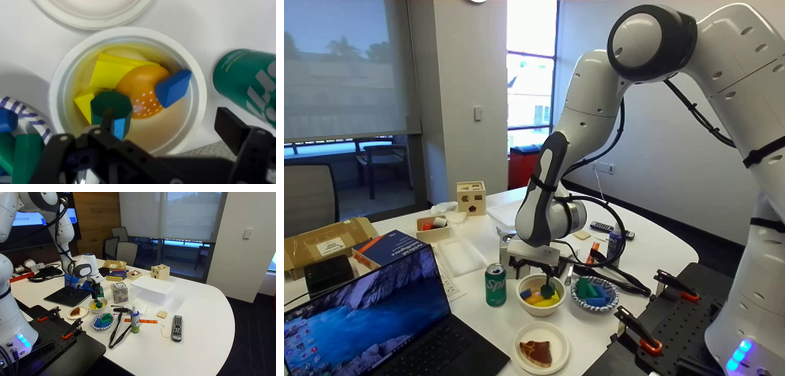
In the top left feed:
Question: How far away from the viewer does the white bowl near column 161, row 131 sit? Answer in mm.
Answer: about 219 mm

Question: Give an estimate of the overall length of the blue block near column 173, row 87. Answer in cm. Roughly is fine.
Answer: about 4 cm

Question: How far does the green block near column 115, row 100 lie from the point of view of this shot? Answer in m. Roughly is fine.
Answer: about 0.18 m

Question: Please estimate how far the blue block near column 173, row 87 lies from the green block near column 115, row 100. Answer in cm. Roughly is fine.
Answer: about 6 cm

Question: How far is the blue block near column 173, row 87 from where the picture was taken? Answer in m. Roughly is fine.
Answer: about 0.18 m

